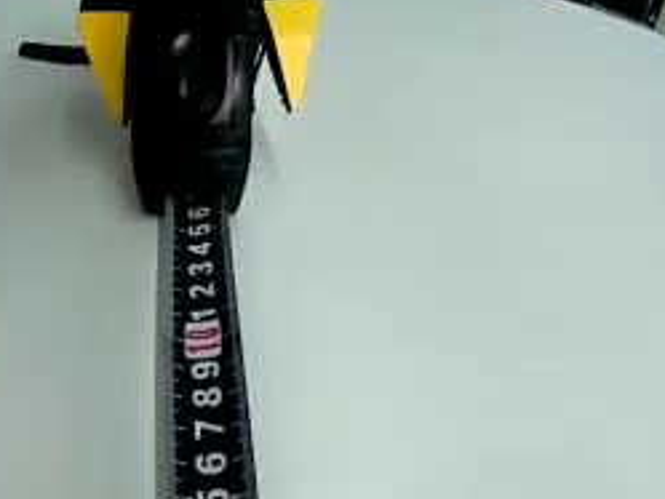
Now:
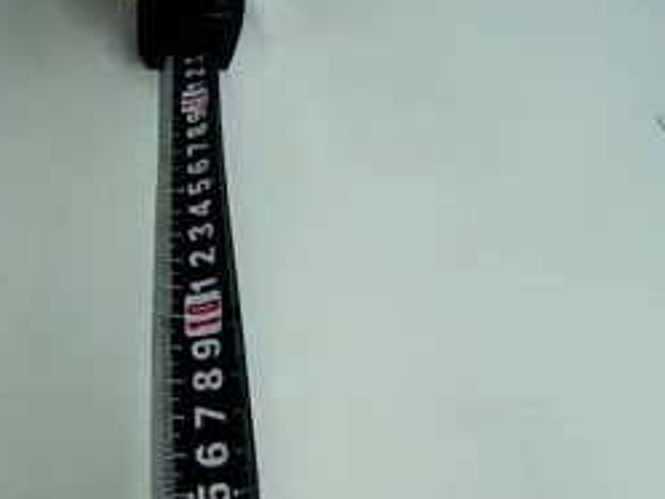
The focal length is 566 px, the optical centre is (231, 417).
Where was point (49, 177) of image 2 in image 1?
[45, 343]
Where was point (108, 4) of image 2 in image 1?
[105, 134]
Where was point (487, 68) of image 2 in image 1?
[517, 176]
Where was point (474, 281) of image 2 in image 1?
[511, 450]
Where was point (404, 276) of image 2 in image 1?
[435, 453]
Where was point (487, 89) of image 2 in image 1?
[519, 203]
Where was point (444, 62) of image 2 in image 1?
[472, 175]
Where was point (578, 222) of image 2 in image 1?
[621, 356]
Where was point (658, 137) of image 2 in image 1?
out of view
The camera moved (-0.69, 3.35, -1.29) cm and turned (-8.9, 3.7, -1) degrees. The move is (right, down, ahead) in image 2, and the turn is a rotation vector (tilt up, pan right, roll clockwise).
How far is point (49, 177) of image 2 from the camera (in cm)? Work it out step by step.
Same point in image 1: (45, 343)
Lens distortion: too large to triangulate
Depth by eye ≈ 18.3 cm
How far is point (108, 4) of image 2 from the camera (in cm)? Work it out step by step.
Same point in image 1: (105, 134)
Lens distortion: too large to triangulate
Depth by eye ≈ 23.4 cm
